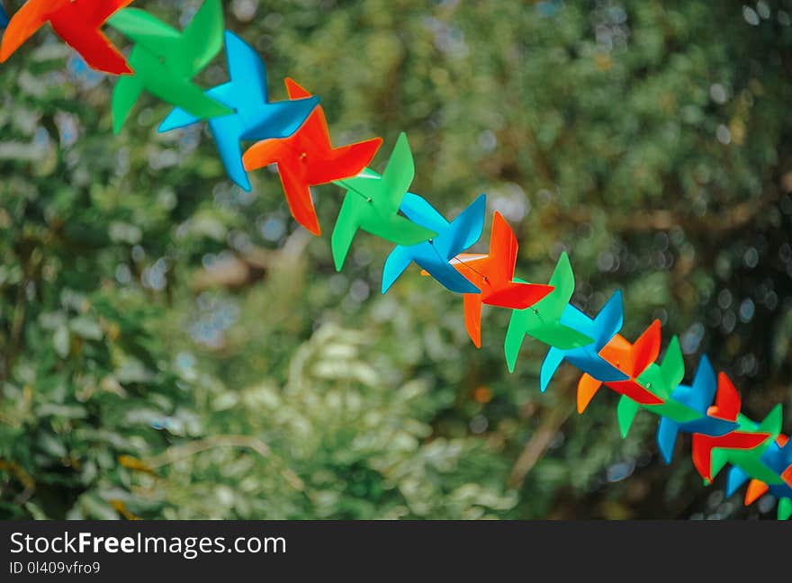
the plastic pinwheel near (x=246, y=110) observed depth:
196.4cm
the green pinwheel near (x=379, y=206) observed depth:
212.4cm
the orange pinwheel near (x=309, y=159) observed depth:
205.4cm
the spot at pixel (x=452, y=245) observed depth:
218.9cm
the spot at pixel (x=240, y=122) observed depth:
196.4cm
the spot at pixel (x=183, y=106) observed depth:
192.9cm
